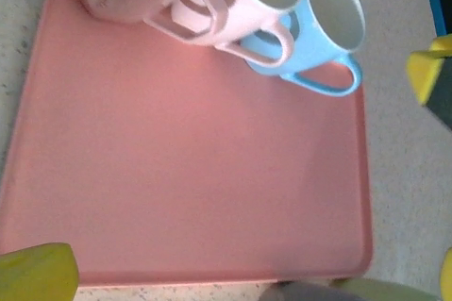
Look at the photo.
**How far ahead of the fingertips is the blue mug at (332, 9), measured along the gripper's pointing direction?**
Roughly 0.296m ahead of the tips.

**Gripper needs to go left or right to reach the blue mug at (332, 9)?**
Should be right.

